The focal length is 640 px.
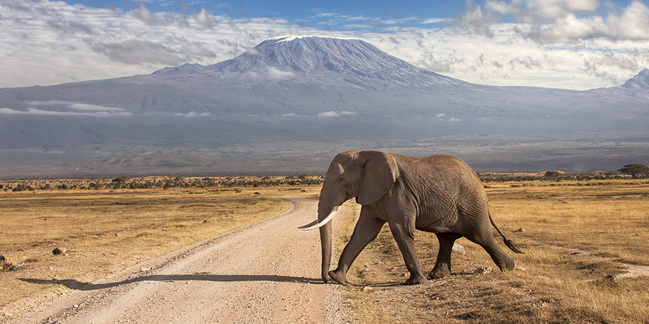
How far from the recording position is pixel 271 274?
1426cm

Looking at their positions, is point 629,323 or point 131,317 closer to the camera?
point 629,323

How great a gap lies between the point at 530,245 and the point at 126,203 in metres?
40.2

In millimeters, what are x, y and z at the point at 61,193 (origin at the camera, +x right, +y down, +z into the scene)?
(-30423, 3703, 74062)

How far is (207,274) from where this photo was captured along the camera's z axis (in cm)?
1420

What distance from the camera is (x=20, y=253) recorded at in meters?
19.0

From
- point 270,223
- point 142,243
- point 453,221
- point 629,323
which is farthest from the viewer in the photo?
point 270,223

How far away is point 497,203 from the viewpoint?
43156mm

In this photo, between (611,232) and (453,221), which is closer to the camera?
(453,221)

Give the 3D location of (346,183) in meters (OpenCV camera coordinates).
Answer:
(0.48, 0.46, 13.74)

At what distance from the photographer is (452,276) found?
1373cm

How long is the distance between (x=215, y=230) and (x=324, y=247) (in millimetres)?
13241

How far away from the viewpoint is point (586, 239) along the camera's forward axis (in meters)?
20.2

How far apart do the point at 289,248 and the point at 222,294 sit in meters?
7.28

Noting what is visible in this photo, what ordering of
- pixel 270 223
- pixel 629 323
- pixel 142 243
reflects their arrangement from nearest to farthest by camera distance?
pixel 629 323 < pixel 142 243 < pixel 270 223

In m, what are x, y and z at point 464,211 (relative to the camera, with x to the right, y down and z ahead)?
(2.93, 1.03, 13.44)

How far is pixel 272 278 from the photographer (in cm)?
1379

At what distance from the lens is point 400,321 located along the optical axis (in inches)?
394

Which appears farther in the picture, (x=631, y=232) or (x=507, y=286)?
(x=631, y=232)

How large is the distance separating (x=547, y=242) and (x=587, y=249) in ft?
8.10

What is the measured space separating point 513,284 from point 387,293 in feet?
7.80

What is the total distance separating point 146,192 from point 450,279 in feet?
223

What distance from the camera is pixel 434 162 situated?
45.4 feet
